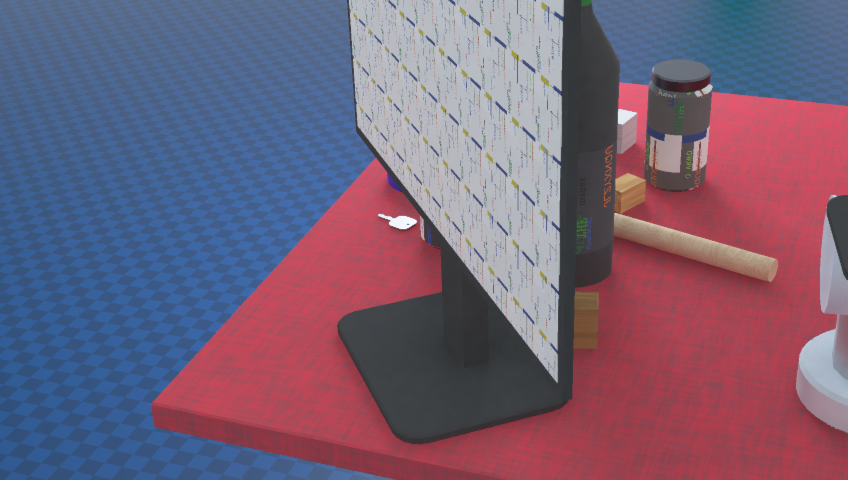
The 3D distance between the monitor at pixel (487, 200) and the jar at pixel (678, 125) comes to fifty-two centimetres.
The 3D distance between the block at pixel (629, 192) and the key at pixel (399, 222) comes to twenty-seven centimetres.
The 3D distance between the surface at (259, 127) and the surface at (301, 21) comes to seventy-seven centimetres.
